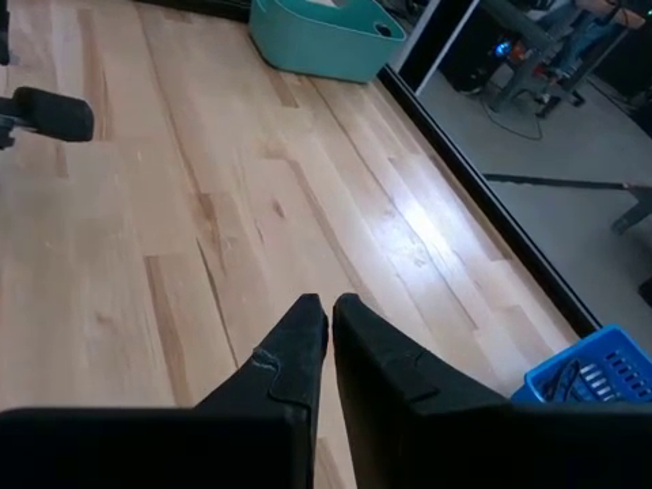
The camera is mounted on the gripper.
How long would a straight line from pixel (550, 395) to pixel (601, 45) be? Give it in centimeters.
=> Close to 365.9 centimeters.
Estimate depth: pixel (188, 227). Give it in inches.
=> Estimated at 13.7 inches.
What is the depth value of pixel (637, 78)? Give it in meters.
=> Roughly 4.065 meters from the viewpoint.
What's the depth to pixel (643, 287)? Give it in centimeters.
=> 239.7 centimeters.
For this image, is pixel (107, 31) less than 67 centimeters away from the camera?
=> Yes.
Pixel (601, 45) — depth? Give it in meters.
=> 3.208 meters, roughly.
